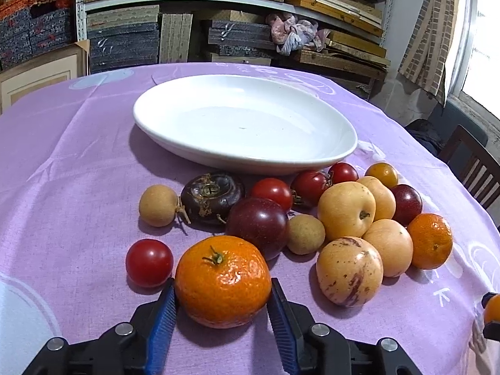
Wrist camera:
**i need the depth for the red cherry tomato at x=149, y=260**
120 mm

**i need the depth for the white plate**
270 mm

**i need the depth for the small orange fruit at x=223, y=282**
92 mm

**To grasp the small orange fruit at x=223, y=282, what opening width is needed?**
42 mm

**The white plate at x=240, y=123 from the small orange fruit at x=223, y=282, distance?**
228 mm

